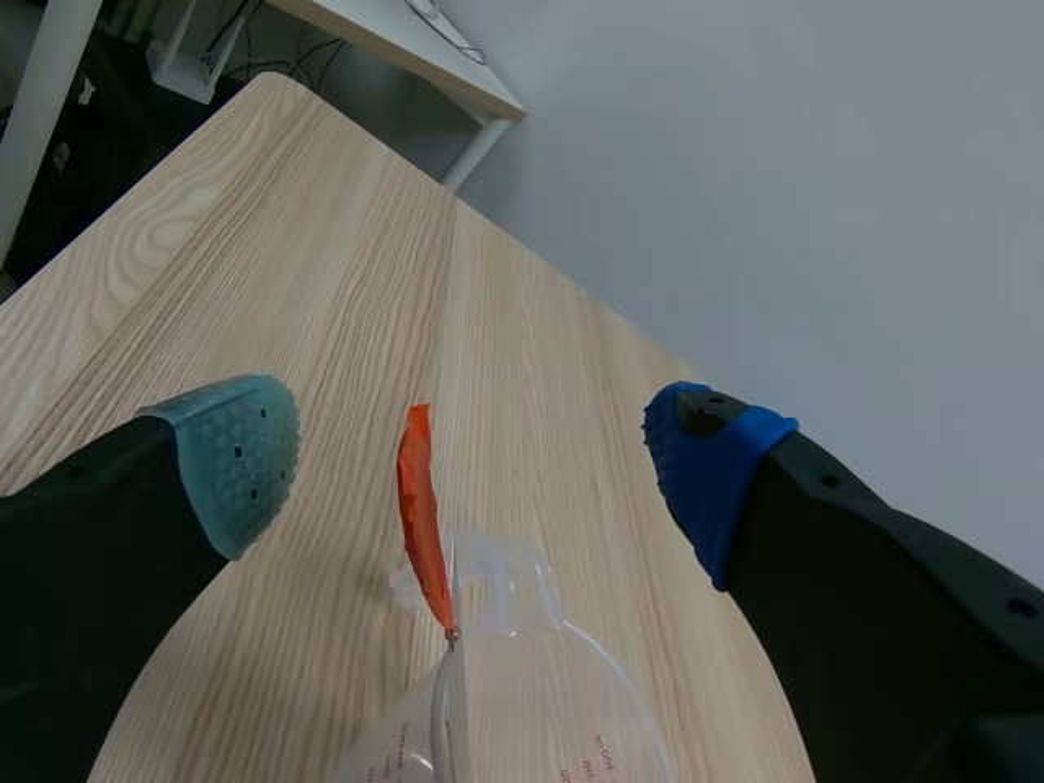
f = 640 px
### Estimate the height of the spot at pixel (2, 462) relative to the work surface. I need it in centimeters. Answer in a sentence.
Its height is 0.0 cm.

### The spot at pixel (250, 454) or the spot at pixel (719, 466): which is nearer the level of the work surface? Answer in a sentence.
It's the spot at pixel (250, 454).

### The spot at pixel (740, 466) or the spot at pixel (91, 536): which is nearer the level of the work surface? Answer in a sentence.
The spot at pixel (91, 536) is lower.

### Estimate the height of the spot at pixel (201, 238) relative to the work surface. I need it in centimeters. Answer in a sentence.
It's 0.0 cm up.

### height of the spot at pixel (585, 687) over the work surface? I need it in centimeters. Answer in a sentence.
It's 7.9 cm up.

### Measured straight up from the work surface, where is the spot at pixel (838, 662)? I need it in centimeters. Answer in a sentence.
Its height is 19.9 cm.

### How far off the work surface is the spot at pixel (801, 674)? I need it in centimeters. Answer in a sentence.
Its height is 19.1 cm.

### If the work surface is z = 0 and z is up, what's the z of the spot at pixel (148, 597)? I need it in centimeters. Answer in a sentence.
It's 13.5 cm up.

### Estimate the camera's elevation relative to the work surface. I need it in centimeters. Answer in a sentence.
It's 23.3 cm up.

